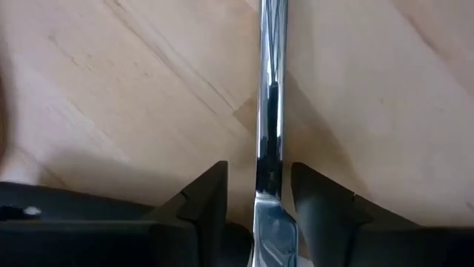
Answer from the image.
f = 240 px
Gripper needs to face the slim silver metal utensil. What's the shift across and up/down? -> 0.006 metres right / 0.020 metres down
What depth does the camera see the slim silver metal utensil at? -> approx. 0.105 metres
